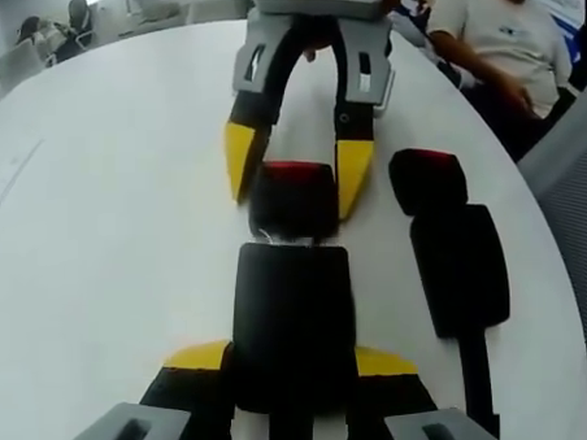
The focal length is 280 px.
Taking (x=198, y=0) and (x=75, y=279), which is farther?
(x=198, y=0)

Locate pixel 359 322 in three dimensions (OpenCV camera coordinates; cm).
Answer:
(3.3, 5.2, 13.1)

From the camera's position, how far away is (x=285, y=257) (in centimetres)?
11.6

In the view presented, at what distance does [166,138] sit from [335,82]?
0.660 ft

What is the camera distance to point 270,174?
0.158 metres

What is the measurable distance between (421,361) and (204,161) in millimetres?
196

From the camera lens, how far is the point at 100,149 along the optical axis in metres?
0.213

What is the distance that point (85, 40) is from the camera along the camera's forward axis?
2286 millimetres

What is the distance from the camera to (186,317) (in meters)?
0.128

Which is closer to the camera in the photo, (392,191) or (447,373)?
(447,373)

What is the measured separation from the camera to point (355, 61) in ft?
0.477

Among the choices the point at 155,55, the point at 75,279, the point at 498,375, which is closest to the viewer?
the point at 498,375

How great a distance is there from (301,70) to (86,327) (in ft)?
1.129

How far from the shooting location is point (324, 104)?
25.9cm

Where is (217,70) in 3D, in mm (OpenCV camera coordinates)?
(-99, -196, 314)

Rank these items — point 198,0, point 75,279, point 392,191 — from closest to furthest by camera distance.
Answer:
point 75,279
point 392,191
point 198,0

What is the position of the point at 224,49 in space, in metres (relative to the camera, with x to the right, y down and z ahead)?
(-0.110, -0.275, 0.374)

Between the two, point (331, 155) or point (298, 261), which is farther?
point (331, 155)

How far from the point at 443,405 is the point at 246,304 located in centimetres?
11.2

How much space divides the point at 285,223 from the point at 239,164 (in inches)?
1.95

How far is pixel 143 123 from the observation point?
0.778 ft

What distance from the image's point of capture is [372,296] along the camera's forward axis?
14.0 centimetres

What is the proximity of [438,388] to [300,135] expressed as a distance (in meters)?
0.206
